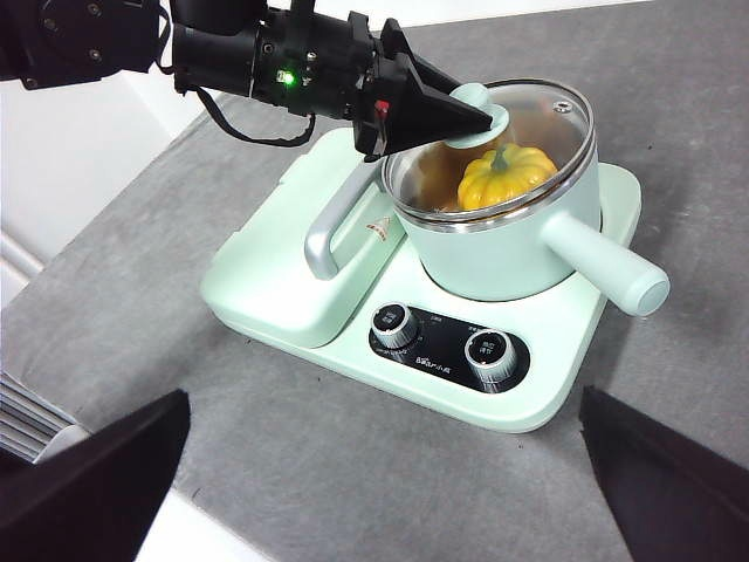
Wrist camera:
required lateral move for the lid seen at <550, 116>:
Right
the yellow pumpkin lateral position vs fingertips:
Right: 0.10m
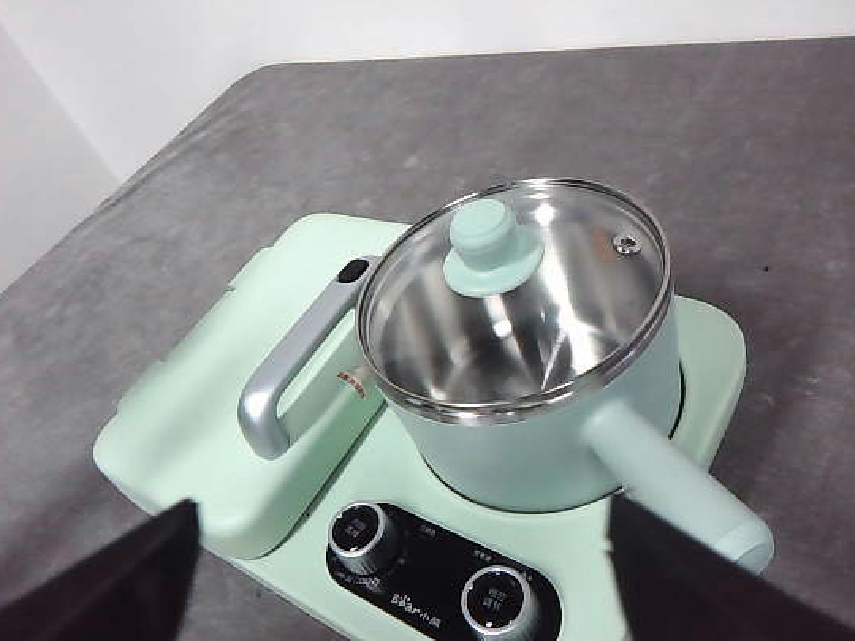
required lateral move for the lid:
Right
